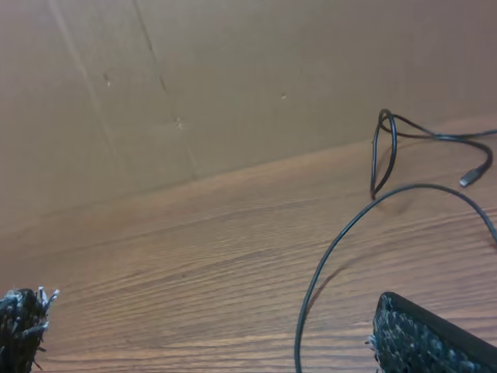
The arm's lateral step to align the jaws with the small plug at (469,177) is 30 centimetres to the right.
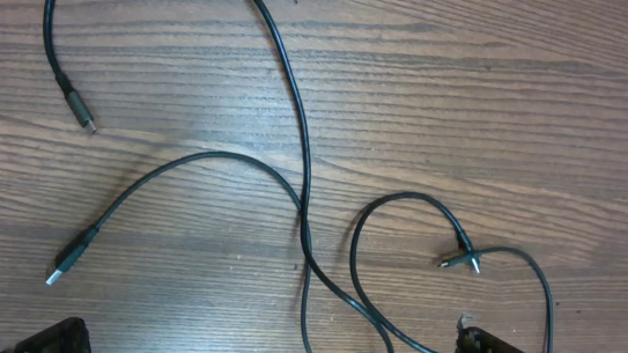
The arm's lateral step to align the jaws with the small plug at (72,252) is 14 centimetres to the left.
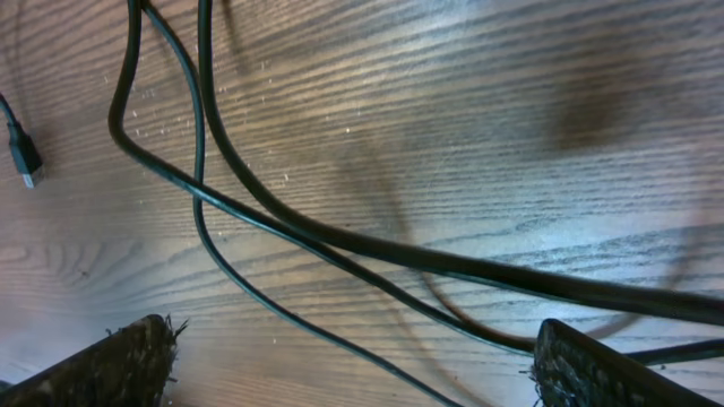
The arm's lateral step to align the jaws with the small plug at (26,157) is 23 centimetres to the left.
